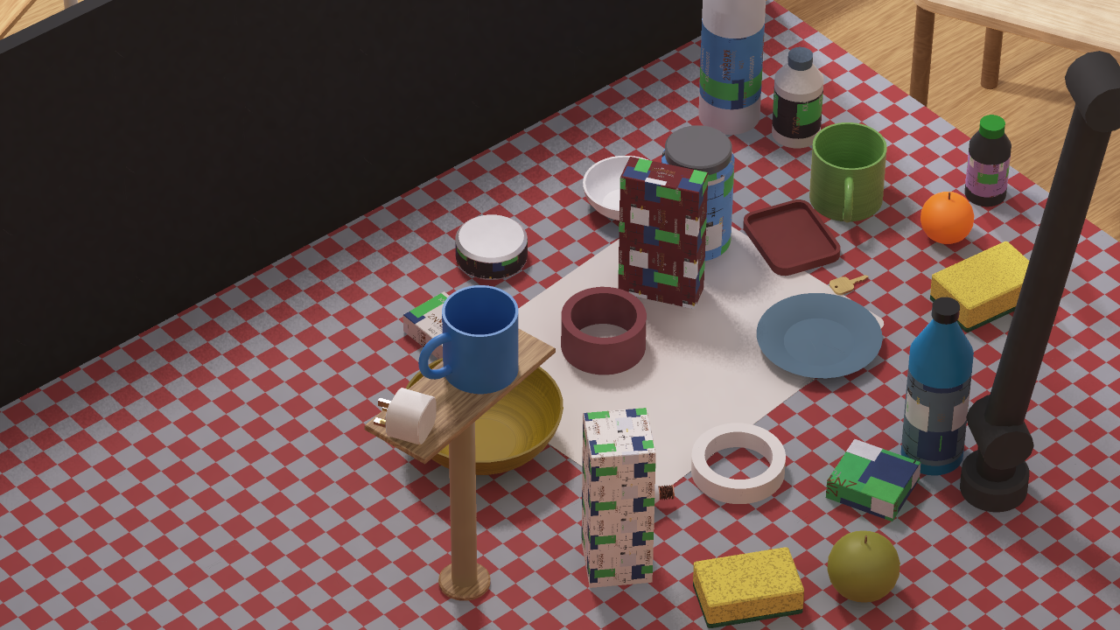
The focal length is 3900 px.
camera range to the bottle at [938, 392] (m) ... 4.26
camera-to-plate at [819, 335] distance (m) ... 4.51
measured depth of the key at [845, 284] (m) ... 4.58
the spot at pixel [652, 265] z-depth (m) ... 4.52
point-to-point distance the plate at [819, 335]–the bottle at [938, 392] (m) ... 0.28
the spot at pixel [967, 121] camera distance (m) ... 6.21
camera-to-sponge at [748, 587] distance (m) ... 4.17
